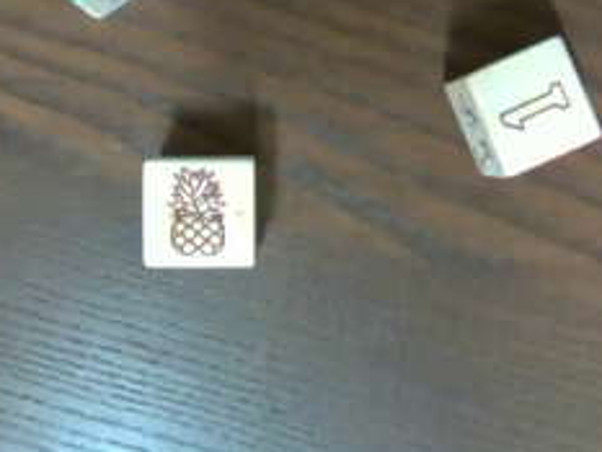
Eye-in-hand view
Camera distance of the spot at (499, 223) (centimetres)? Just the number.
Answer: 26.3
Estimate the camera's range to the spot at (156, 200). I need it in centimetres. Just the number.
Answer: 22.7
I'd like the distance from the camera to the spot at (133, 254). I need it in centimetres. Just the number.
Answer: 25.9
